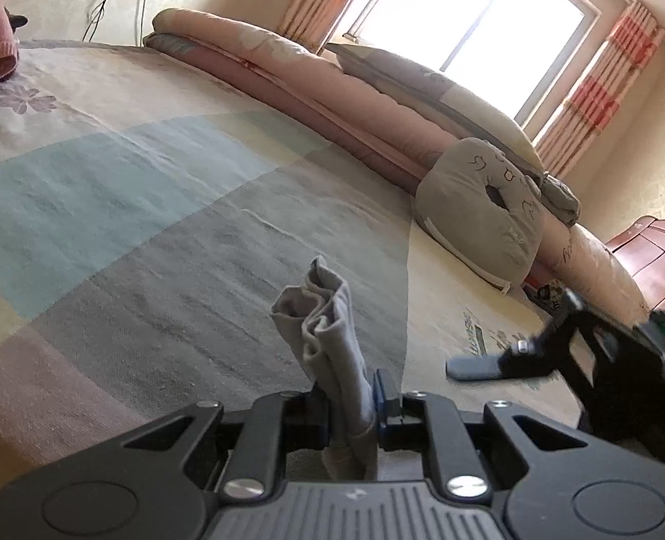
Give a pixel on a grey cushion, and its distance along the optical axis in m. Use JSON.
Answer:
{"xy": [481, 214], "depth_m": 0.715}

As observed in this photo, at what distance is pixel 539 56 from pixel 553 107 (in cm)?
41.0

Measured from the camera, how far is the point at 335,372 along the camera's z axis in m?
0.10

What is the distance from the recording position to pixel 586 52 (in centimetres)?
191.5

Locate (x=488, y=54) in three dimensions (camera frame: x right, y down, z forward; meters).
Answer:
(1.078, -1.557, 2.225)

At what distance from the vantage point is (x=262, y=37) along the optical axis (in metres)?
0.86

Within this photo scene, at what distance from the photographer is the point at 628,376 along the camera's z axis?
14.8 cm

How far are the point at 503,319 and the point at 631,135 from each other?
2.53 m

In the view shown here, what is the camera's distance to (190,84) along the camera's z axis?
72.0cm

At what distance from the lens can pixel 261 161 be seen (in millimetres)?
549

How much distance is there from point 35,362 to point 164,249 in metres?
0.14

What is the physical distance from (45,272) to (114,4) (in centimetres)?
163.0

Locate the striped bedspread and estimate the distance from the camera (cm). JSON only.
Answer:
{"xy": [156, 209], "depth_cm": 31.0}

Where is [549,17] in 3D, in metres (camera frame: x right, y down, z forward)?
(1.528, -1.874, 1.968)

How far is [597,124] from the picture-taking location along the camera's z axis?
2.03 m

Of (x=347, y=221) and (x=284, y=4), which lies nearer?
(x=347, y=221)

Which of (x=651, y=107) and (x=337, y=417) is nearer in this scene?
(x=337, y=417)

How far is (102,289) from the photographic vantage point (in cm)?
21.3

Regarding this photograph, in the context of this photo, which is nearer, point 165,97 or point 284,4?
point 165,97
